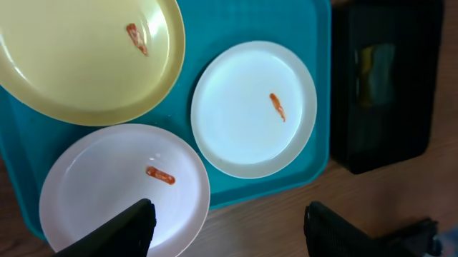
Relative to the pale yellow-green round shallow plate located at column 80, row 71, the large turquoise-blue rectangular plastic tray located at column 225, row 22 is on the right in the image.
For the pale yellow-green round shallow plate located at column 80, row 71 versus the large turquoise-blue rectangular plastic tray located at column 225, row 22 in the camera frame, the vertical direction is down.
